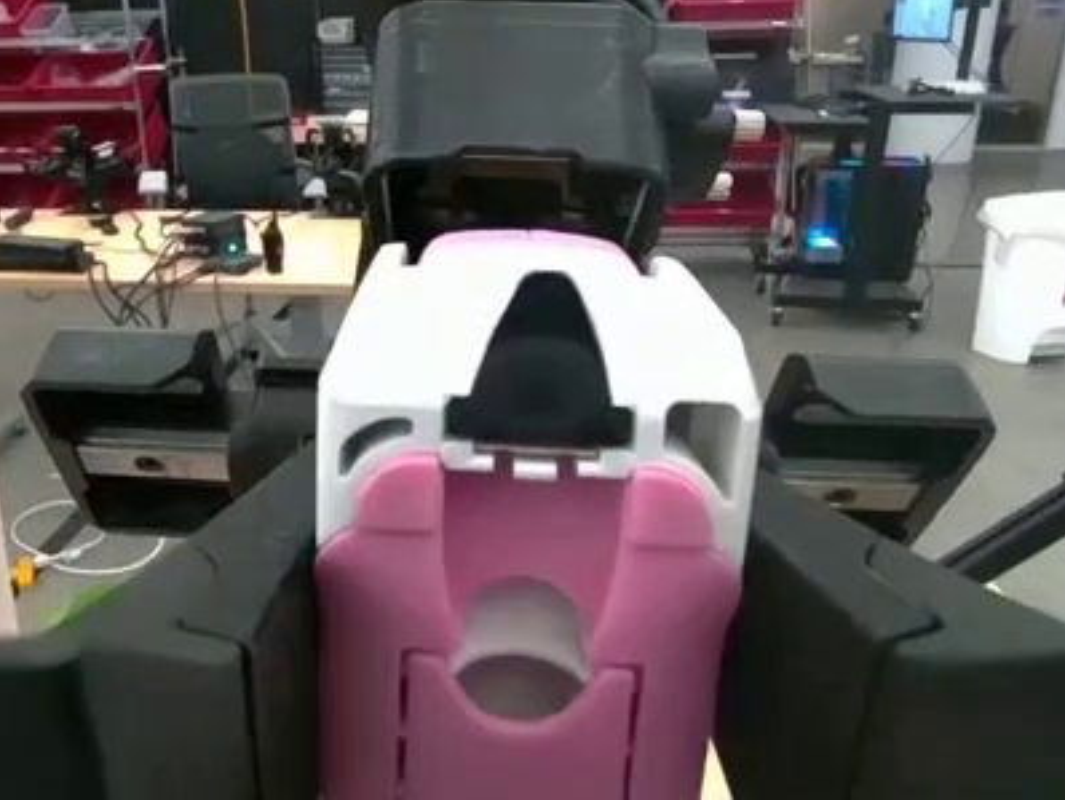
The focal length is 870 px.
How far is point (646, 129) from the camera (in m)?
0.134
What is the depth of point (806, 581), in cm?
7.0
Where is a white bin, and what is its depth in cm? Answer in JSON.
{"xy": [1050, 226], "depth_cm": 329.5}
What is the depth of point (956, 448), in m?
0.157
